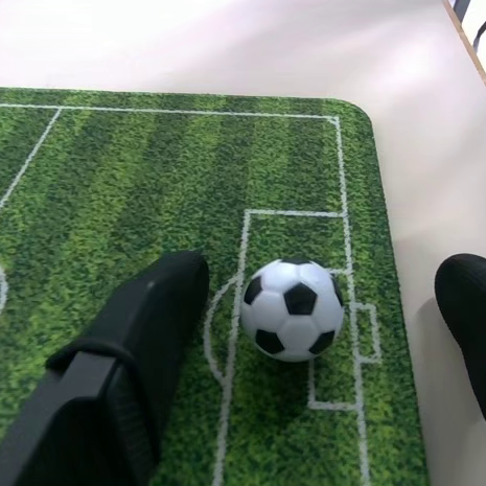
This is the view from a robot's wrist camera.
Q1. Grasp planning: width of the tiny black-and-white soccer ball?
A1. 2 cm

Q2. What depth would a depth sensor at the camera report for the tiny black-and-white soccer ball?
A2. 8 cm

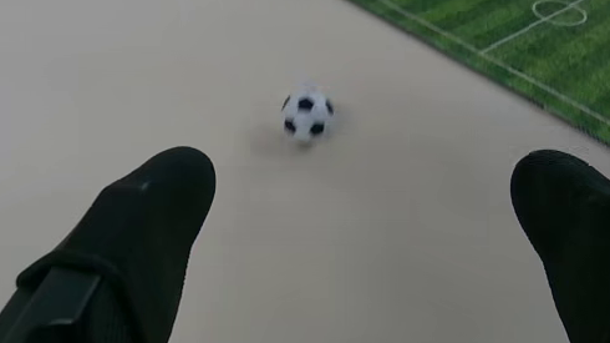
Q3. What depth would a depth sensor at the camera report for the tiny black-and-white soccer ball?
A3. 19 cm

